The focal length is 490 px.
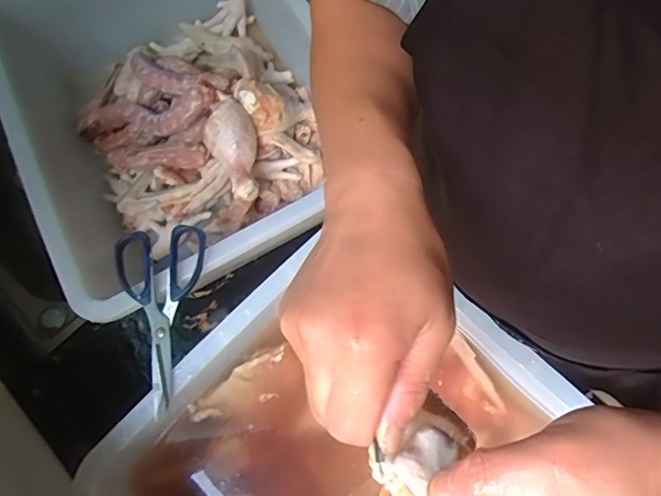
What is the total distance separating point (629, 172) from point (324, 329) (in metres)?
0.160

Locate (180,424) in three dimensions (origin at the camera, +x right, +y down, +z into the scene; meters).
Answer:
(-0.151, 0.178, 0.528)

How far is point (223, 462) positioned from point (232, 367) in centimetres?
9.2

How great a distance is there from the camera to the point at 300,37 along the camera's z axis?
2.479 feet

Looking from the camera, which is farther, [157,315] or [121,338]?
[121,338]

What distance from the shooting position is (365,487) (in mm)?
501

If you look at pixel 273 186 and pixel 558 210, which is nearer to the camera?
pixel 558 210

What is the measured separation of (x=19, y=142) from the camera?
66.1 cm

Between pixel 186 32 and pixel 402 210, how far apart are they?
2.244 ft

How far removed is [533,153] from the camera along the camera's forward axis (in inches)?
10.02

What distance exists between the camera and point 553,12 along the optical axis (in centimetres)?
20.3

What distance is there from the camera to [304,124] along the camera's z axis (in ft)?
2.270

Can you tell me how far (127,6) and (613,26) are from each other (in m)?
0.740

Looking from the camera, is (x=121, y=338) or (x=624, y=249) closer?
(x=624, y=249)

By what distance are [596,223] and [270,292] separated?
34.3cm

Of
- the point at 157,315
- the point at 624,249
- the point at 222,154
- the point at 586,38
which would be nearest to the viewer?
the point at 586,38

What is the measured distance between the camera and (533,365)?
1.535ft

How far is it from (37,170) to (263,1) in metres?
0.402

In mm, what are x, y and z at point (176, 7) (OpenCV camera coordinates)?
(-234, -368, 763)

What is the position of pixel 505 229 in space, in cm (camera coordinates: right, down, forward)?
(11.1, -1.2, 30.4)

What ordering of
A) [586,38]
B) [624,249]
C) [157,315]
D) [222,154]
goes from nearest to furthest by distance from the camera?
[586,38] → [624,249] → [157,315] → [222,154]

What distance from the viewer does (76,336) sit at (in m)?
0.690

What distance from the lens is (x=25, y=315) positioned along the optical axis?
72.0cm
